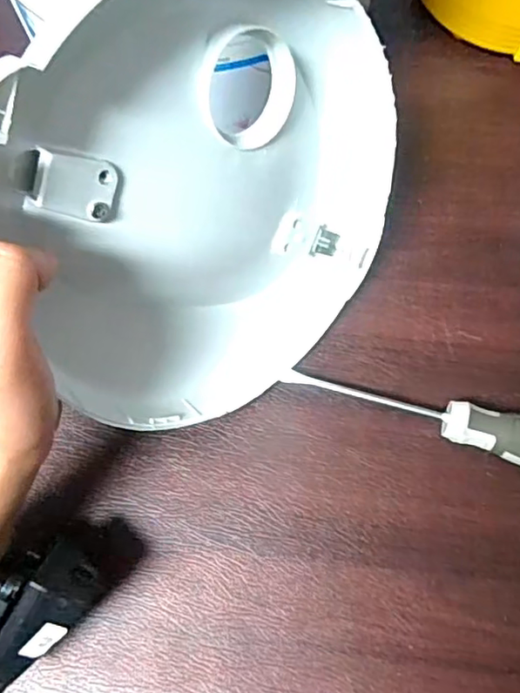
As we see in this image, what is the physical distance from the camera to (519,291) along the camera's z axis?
361 mm

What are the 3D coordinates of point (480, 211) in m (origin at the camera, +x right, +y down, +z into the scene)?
(0.142, -0.086, 0.377)

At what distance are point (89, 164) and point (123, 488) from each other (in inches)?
7.16

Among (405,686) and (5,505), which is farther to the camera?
(405,686)

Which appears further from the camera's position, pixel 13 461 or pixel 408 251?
pixel 408 251

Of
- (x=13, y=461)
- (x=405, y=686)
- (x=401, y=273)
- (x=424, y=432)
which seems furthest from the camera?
(x=401, y=273)

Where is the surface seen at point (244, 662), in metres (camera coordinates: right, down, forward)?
(-0.008, 0.165, 0.297)

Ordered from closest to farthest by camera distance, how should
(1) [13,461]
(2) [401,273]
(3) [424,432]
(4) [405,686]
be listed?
1. (1) [13,461]
2. (4) [405,686]
3. (3) [424,432]
4. (2) [401,273]

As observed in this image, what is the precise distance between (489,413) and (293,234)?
0.468 feet

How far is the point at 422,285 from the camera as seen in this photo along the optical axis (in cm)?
36.2

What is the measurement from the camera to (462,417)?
1.019 ft

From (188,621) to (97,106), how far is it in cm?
25.1

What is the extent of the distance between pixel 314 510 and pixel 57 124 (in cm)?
22.6

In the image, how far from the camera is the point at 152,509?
323 millimetres

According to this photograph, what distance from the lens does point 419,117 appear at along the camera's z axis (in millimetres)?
395

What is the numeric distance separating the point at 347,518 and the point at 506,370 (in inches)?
5.10

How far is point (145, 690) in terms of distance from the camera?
294 millimetres

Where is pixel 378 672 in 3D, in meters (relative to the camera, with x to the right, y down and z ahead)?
(0.061, 0.169, 0.292)

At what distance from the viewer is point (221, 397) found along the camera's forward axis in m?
0.322

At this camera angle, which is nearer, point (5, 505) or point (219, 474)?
point (5, 505)

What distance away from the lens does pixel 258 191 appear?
11.42 inches

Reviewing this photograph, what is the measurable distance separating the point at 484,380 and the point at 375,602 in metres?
0.141

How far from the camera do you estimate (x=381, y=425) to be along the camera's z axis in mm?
333
